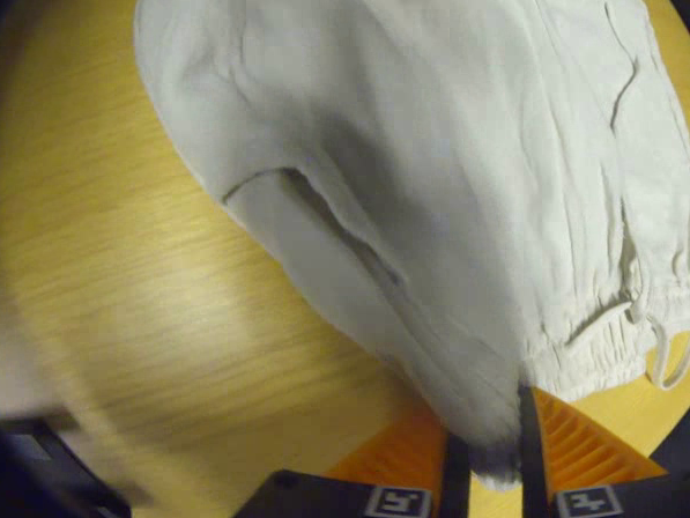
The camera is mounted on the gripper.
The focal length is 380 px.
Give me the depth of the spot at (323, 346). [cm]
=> I'd say 12.7 cm.
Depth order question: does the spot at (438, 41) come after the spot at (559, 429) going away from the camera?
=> Yes
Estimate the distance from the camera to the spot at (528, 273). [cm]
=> The camera is 13.5 cm from the spot at (528, 273).
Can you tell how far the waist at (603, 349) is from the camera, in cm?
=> Estimated at 14.4 cm.
